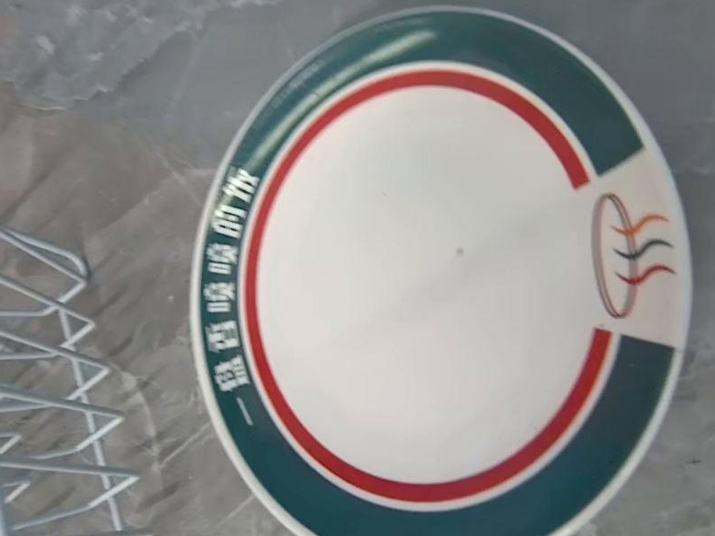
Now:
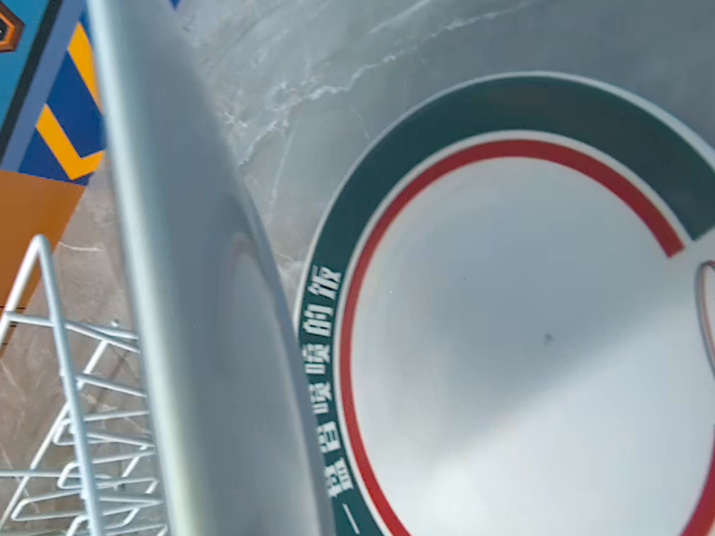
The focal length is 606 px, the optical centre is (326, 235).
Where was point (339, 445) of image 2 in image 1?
[238, 343]
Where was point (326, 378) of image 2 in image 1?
[230, 278]
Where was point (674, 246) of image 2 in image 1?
[581, 179]
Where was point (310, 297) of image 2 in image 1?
[224, 198]
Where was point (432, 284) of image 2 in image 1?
[350, 197]
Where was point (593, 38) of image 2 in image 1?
out of view
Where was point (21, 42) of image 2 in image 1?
out of view
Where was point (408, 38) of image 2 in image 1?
out of view
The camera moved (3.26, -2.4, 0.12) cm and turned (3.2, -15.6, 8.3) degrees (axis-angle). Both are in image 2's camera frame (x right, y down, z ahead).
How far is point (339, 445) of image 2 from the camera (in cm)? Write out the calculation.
In image 1: (238, 343)
Lens distortion: small, but non-square pixels can throw off triangulation
Estimated depth: about 24.5 cm
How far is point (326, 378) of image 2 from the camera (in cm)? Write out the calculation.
In image 1: (230, 278)
Lens distortion: small, but non-square pixels can throw off triangulation
Estimated depth: about 25.5 cm
